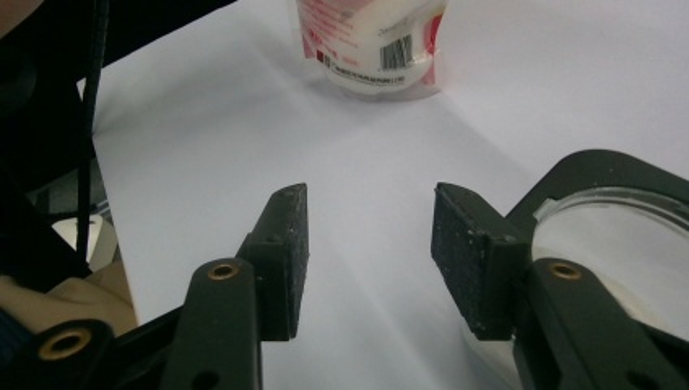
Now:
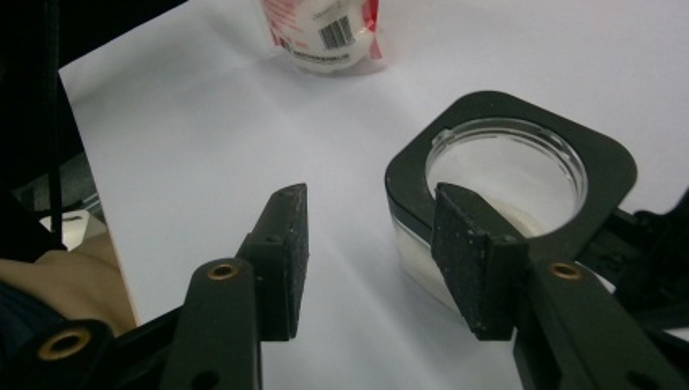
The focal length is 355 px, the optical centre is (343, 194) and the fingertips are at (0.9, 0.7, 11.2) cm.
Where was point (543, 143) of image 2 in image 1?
[678, 221]
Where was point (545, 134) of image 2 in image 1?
[684, 211]
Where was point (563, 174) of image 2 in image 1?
out of view
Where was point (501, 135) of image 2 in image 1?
[618, 206]
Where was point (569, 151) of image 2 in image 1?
out of view
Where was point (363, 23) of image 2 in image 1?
[423, 45]
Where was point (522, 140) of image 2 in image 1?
[647, 214]
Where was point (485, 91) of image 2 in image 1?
[598, 150]
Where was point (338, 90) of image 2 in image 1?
[381, 117]
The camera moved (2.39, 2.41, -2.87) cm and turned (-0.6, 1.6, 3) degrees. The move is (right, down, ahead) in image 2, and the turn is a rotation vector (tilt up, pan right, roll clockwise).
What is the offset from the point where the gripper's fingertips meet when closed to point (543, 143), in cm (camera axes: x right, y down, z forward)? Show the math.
Same point in image 1: (678, 221)
Lens distortion: small
Without the rotation = (678, 221) rotated by (0.6, -1.6, -3) degrees = (660, 200)
Parallax in x = 660 - 543 = 117 px
Pixels from centre = 660 - 343 = 317 px
Depth = (focal length × move right - pixels from centre × move ahead) / parallax = (355 × 2.39 - 317 × (-2.87)) / 117 = (848.45 - (-909.79)) / 117 = 1758.24 / 117 = 15.0 cm
Right of the camera = (x - centre x) × depth / focal length = (543 - 343) × 15.0 / 355 = 8.5 cm
Down from the camera = (y - centre y) × depth / focal length = (143 - 194) × 15.0 / 355 = -2.2 cm
Offset = (right, down, depth) - fingertips = (8.5, -2.2, 15.0) - (0.9, 0.7, 11.2) = (7.6, -2.9, 3.8) cm
Between the fingers? no
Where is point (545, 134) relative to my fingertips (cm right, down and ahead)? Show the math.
Same point in image 1: (684, 211)
Lens distortion: small
Without the rotation = (684, 211) rotated by (0.6, -1.6, -3) degrees = (666, 190)
Parallax in x = 666 - 545 = 121 px
Pixels from centre = 666 - 343 = 323 px
Depth = (focal length × move right - pixels from centre × move ahead) / parallax = (355 × 2.39 - 323 × (-2.87)) / 121 = (848.45 - (-927.01)) / 121 = 1775.46 / 121 = 14.7 cm
Right of the camera = (x - centre x) × depth / focal length = (545 - 343) × 14.7 / 355 = 8.4 cm
Down from the camera = (y - centre y) × depth / focal length = (134 - 194) × 14.7 / 355 = -2.5 cm
Offset = (right, down, depth) - fingertips = (8.4, -2.5, 14.7) - (0.9, 0.7, 11.2) = (7.5, -3.2, 3.5) cm
Between the fingers? no
